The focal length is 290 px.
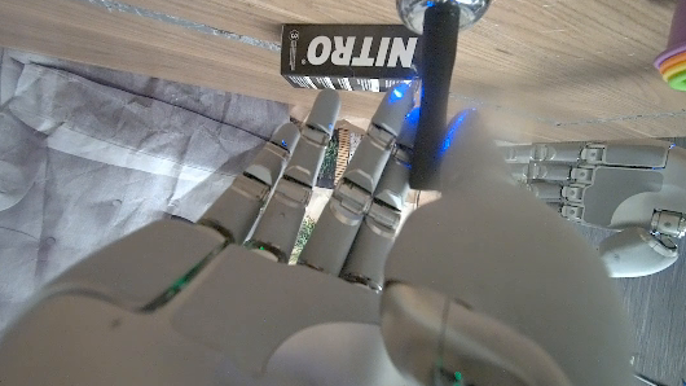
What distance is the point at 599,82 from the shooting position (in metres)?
0.341

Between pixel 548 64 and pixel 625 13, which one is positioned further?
pixel 548 64

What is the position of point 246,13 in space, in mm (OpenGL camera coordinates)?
(-86, 147, -254)

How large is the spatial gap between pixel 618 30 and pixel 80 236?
716 mm

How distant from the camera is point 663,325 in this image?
1.438m

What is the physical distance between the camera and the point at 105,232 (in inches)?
18.94

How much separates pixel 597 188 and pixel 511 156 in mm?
88

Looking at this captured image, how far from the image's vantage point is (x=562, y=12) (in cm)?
21.8

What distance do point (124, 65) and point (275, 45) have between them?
11.39 inches

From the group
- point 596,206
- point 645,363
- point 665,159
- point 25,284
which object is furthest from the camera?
point 645,363

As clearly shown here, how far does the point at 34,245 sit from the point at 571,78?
0.778m

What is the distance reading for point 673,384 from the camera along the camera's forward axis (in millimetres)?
1390

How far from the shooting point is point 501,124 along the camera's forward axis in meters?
0.628

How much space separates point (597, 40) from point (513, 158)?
0.463 feet

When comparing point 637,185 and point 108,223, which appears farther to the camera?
point 108,223

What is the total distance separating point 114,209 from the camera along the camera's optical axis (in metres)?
0.481

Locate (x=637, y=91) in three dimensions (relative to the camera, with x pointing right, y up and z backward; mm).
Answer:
(354, 113, -359)

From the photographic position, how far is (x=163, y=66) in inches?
16.76

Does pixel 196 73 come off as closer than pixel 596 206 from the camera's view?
No

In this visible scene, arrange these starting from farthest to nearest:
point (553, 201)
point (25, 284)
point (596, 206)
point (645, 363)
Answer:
1. point (645, 363)
2. point (25, 284)
3. point (553, 201)
4. point (596, 206)

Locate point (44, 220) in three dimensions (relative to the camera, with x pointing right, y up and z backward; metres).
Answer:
(-0.473, -0.041, -0.439)

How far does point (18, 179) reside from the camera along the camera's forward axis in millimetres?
420

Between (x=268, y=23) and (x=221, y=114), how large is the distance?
327mm
